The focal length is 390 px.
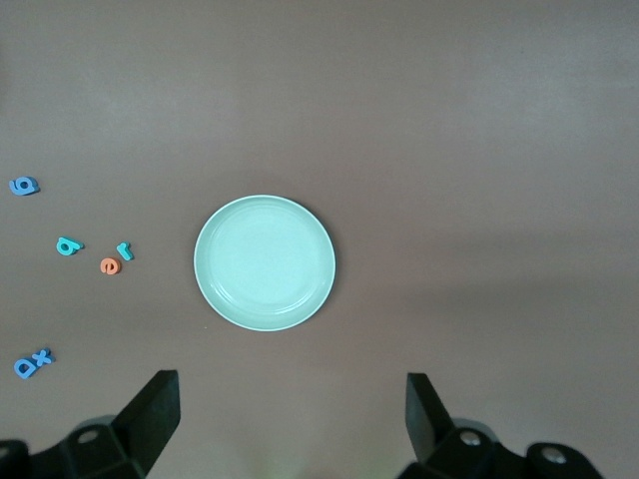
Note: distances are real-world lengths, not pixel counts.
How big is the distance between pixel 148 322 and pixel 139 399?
1.694 feet

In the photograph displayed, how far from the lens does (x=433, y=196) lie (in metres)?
0.54

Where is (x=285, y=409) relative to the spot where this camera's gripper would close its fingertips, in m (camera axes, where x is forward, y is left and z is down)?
(0.454, 0.049, 0.211)

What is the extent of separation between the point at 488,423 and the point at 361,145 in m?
0.48

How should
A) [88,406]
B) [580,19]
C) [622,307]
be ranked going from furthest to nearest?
[88,406]
[622,307]
[580,19]

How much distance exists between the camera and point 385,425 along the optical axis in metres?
0.62

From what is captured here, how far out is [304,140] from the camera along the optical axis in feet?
1.74

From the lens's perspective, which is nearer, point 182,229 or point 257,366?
point 182,229

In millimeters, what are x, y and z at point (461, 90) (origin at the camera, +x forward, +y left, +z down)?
(512, -186, -201)

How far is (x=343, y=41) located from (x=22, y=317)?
0.63 m

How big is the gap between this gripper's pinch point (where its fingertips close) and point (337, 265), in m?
0.41

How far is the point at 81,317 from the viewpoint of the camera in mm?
592

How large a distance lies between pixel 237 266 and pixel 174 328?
145 millimetres

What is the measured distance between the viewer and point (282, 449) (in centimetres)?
63.3

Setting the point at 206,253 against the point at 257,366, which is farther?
the point at 257,366

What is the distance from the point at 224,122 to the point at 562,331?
1.918ft

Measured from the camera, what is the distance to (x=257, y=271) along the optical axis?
22.27 inches

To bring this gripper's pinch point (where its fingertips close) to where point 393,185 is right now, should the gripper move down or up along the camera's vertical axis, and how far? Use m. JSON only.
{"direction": "up", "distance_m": 0.138}

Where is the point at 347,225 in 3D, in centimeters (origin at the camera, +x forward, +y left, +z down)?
(55.3, -3.7, -2.3)

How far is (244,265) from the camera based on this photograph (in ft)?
1.85

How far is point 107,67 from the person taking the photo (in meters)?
0.51

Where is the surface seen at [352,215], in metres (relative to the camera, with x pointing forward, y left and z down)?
(0.550, -0.044, -0.037)

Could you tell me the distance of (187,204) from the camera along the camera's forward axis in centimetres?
55.2

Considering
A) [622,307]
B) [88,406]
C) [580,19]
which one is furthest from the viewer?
[88,406]

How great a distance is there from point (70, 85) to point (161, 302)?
12.90 inches

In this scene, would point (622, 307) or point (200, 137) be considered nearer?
point (200, 137)

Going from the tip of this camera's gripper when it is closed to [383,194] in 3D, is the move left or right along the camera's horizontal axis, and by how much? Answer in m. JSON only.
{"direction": "right", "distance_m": 0.098}
